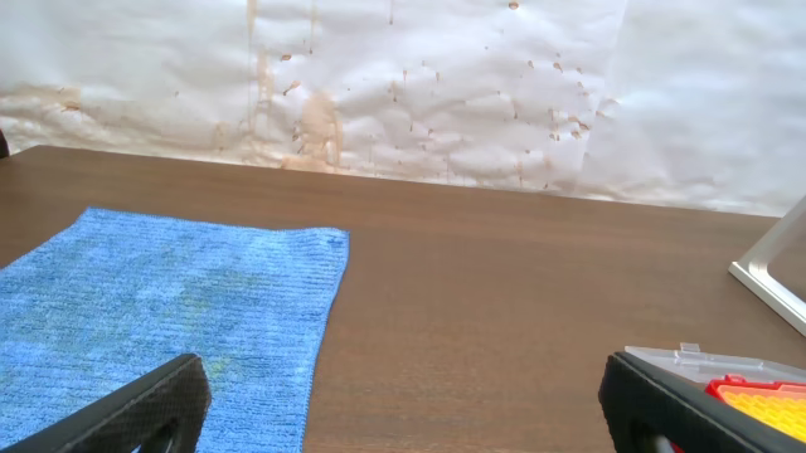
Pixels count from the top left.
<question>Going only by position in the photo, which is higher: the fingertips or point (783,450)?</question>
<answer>the fingertips</answer>
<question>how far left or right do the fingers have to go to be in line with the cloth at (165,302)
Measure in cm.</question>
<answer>20.6 left</answer>
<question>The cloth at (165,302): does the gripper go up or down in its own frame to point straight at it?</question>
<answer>down</answer>
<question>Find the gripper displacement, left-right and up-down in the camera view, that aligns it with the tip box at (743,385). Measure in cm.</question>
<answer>22.7 right, then 14.2 down</answer>
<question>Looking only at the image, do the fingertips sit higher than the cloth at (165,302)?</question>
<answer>no</answer>
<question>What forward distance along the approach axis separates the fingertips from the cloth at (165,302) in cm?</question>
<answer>19.5</answer>
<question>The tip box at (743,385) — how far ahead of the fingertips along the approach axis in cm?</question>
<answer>14.1</answer>
